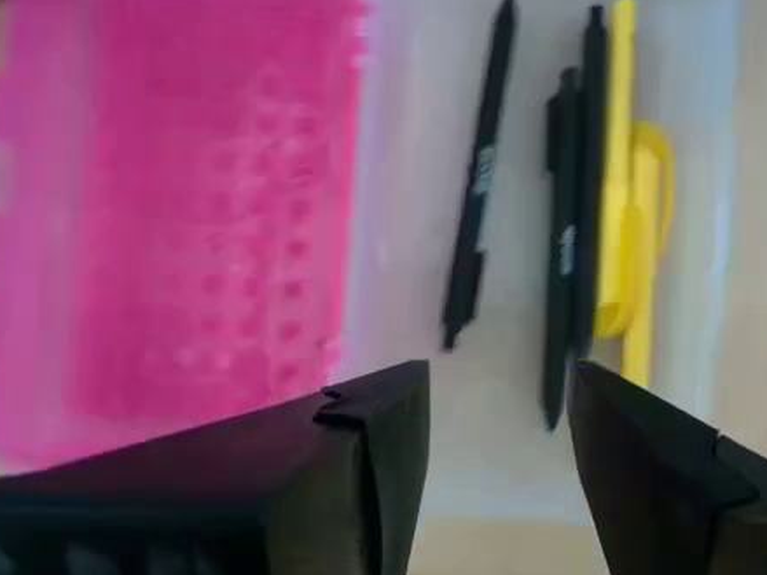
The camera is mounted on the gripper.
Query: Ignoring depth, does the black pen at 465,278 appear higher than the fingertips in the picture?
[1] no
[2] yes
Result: [2]
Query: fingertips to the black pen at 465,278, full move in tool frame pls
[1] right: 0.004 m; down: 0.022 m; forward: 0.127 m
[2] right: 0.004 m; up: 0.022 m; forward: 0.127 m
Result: [1]
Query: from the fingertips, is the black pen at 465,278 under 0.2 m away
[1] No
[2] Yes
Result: [2]
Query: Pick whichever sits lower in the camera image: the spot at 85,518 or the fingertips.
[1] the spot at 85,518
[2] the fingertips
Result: [1]
